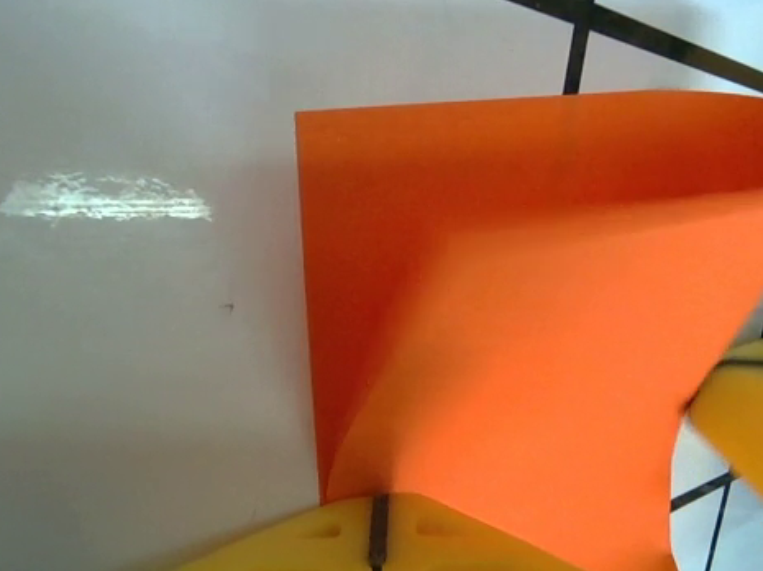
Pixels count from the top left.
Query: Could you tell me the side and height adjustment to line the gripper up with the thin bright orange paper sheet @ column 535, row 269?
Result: right 2.2 centimetres / up 3.4 centimetres
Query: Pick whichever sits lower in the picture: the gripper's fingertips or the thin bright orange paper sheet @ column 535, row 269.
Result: the gripper's fingertips
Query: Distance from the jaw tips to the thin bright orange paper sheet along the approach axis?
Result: approximately 1.5 centimetres
